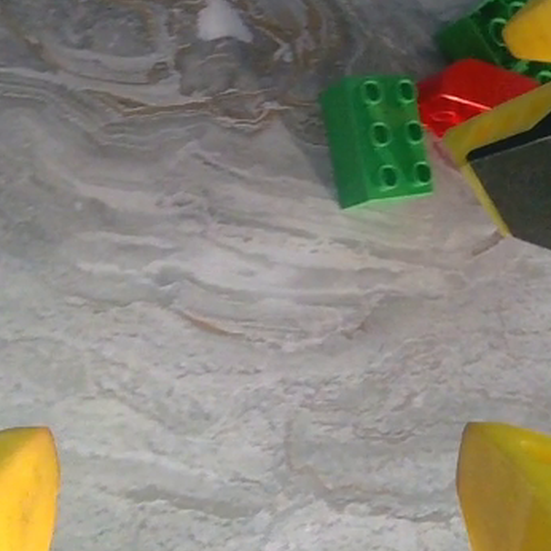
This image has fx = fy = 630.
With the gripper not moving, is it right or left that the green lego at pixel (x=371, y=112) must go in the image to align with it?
Left

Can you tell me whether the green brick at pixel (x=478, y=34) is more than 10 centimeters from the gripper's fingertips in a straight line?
Yes

